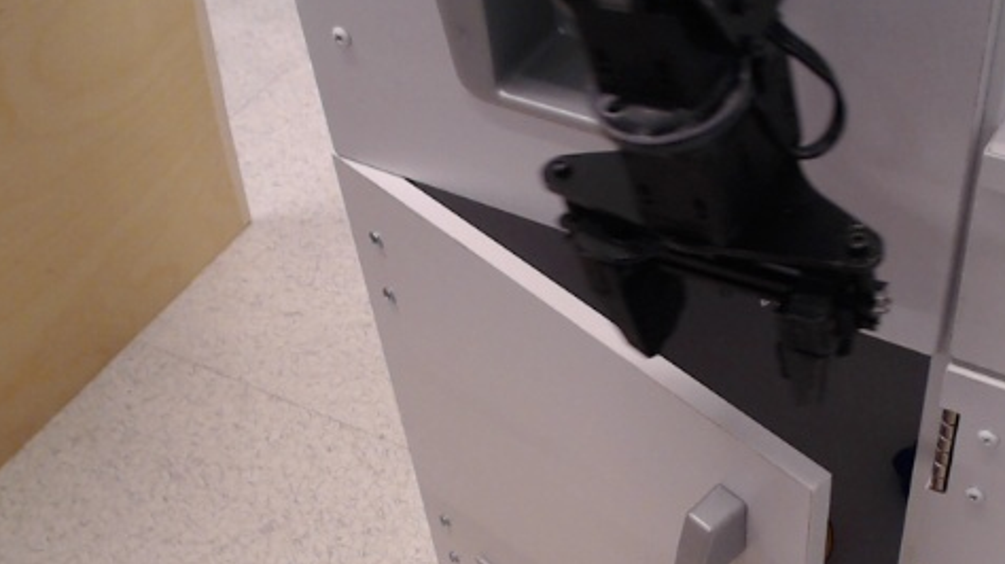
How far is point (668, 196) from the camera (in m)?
0.333
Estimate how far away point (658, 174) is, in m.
0.327
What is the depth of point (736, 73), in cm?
31.0
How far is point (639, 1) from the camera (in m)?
0.280
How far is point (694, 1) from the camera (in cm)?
28.4
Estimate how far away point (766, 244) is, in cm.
33.7
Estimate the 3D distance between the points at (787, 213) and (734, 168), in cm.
2.3
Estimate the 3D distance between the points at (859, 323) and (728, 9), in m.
0.101
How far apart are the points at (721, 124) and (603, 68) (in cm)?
3.1
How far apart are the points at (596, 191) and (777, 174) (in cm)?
5.1
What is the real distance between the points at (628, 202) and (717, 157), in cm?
4.6
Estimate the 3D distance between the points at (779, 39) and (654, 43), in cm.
5.2
